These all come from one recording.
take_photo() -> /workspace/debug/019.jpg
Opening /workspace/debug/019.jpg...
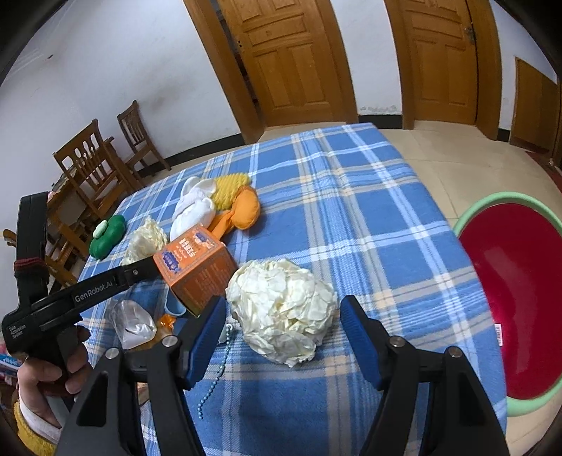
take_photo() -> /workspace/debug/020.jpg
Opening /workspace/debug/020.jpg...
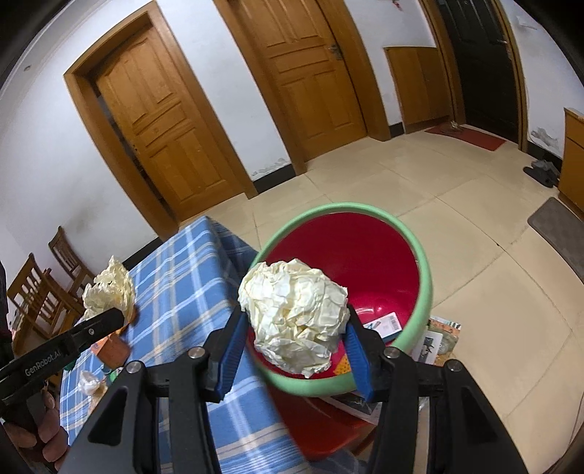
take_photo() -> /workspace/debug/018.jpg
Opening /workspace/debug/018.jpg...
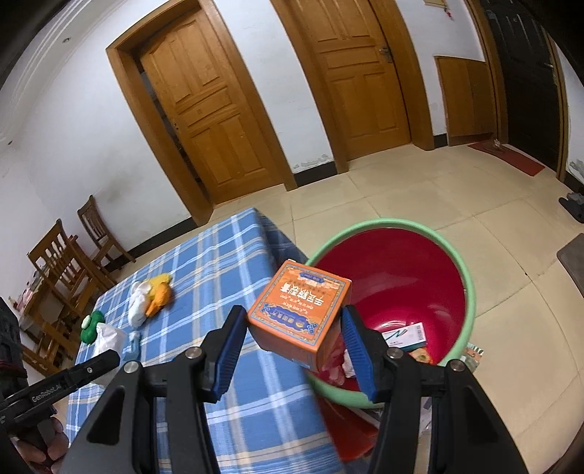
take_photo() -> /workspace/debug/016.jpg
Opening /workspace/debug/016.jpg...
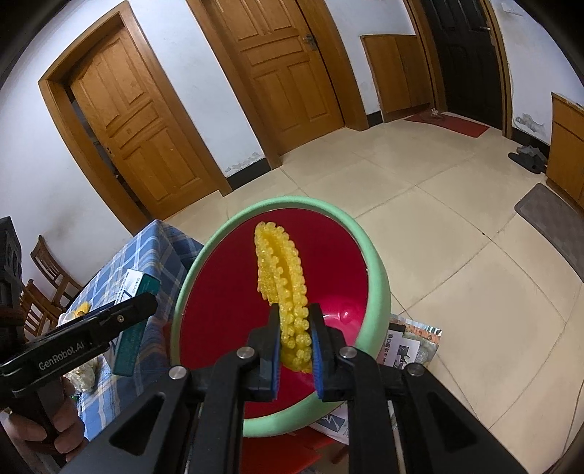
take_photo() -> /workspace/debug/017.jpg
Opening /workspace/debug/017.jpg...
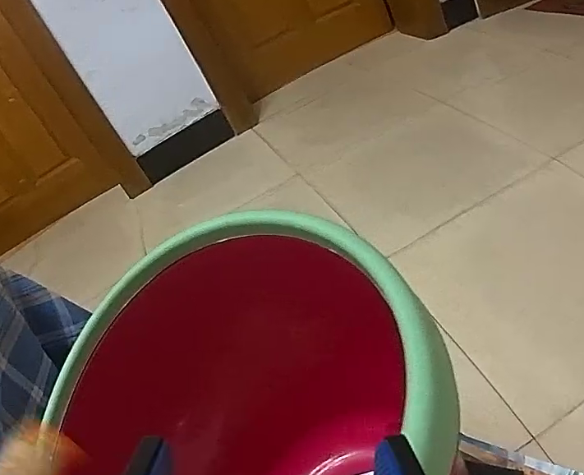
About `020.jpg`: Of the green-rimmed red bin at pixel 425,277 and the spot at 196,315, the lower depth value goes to the green-rimmed red bin at pixel 425,277.
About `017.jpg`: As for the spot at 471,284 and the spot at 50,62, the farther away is the spot at 50,62.
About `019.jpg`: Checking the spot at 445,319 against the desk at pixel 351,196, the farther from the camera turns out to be the desk at pixel 351,196.
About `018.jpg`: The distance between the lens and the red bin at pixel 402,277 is 13.9 inches.
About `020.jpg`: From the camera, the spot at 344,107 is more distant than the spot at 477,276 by 42.8 inches.
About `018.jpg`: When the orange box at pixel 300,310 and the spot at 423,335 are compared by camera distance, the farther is the spot at 423,335.
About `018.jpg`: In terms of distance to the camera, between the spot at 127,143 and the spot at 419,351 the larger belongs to the spot at 127,143.
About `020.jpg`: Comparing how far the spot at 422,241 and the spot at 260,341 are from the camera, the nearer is the spot at 260,341.
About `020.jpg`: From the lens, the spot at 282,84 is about 57.9 inches away.
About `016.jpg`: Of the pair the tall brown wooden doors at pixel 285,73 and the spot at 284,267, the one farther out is the tall brown wooden doors at pixel 285,73.
